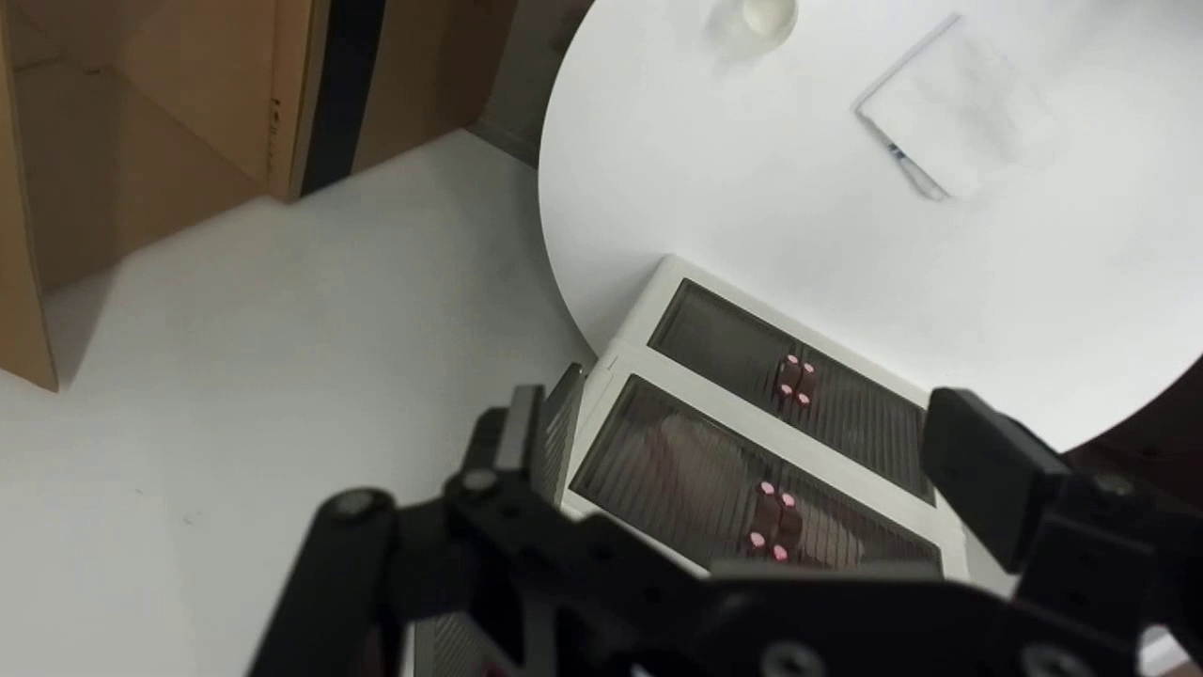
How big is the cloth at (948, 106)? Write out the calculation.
Physical size ~ 18.5 cm
Endpoints: (905, 57), (1007, 174)
Apparent size = sqrt((1007 - 905)**2 + (174 - 57)**2) = 155 px
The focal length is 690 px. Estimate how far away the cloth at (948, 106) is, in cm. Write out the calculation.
Depth = focal length * physical size / apparent size = 690 * 18.5 / 155 = 82.4 cm
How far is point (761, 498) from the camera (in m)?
0.72
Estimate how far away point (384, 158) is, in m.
1.51
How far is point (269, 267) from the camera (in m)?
1.17
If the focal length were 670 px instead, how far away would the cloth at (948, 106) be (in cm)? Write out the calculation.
Depth = focal length * physical size / apparent size = 670 * 18.5 / 155 = 80.0 cm
